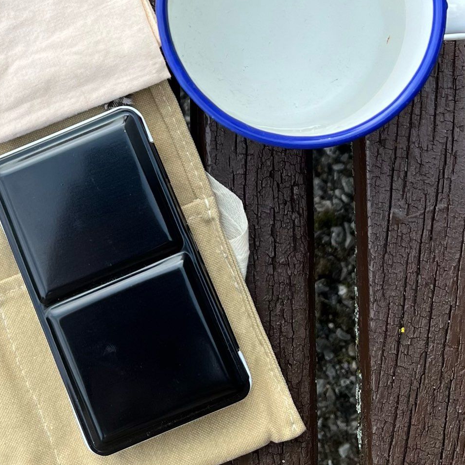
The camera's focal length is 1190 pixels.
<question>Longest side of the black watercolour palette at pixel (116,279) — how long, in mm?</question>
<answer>My estimate is 109 millimeters.</answer>
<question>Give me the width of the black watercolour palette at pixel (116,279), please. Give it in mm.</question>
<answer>Something like 59 millimeters.</answer>
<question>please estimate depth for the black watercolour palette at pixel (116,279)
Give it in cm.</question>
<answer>I'd say 41.5 centimeters.</answer>
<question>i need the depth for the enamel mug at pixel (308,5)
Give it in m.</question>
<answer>0.405 meters or so.</answer>
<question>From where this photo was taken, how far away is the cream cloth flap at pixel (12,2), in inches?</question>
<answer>It's about 16.7 inches away.</answer>
